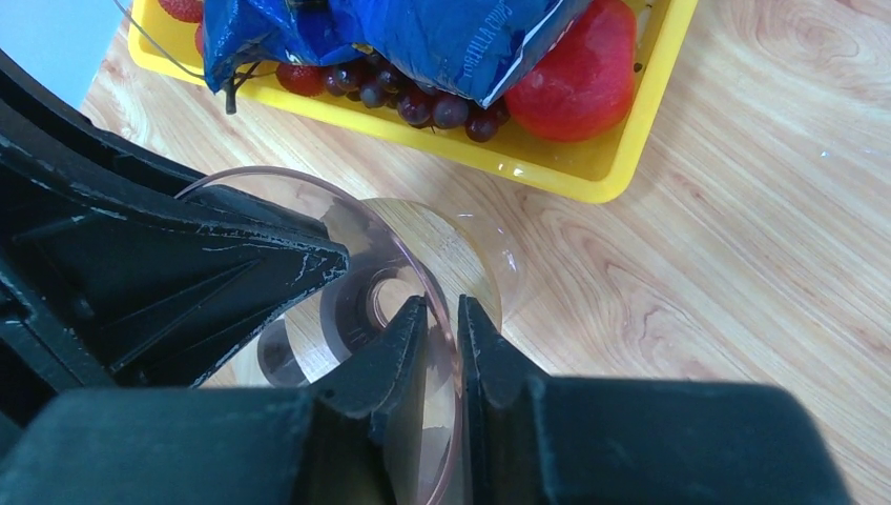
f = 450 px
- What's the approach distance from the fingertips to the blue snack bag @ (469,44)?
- Around 0.077 metres forward.
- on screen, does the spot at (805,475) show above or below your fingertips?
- The spot at (805,475) appears below the fingertips in the frame.
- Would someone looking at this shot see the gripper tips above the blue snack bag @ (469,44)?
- No.
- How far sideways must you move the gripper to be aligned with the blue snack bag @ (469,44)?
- Probably 0.016 metres right.
